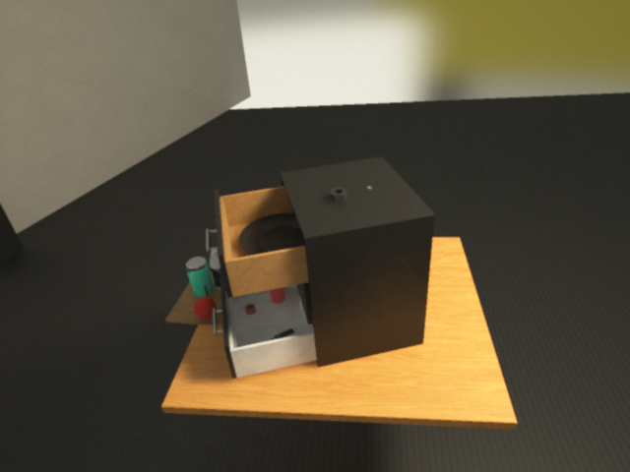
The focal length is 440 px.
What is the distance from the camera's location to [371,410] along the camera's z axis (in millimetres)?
1079

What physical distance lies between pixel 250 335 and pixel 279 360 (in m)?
0.159

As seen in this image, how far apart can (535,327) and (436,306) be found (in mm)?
1126

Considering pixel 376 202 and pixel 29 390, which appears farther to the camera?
pixel 29 390

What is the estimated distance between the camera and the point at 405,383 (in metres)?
1.140

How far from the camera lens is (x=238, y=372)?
45.99 inches

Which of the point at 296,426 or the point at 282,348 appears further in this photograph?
the point at 296,426

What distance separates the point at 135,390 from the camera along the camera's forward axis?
2052 millimetres

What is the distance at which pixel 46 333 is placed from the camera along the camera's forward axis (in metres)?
2.421

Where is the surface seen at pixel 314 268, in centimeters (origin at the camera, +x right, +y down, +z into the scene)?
(-0.1, 7.6, 102.1)

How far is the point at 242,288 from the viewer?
40.46 inches

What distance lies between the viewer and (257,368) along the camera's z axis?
3.857 ft

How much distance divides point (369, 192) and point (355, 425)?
113.2 centimetres

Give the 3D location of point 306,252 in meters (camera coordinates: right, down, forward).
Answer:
(-0.019, 0.037, 0.991)

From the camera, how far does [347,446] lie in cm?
174.6

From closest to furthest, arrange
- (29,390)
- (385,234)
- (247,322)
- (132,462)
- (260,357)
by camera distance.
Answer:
(385,234), (260,357), (247,322), (132,462), (29,390)

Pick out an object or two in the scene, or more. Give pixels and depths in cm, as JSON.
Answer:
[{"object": "plate", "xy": [272, 234], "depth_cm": 124.0}, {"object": "jar", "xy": [200, 276], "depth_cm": 143.6}]

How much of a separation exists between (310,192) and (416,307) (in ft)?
1.353
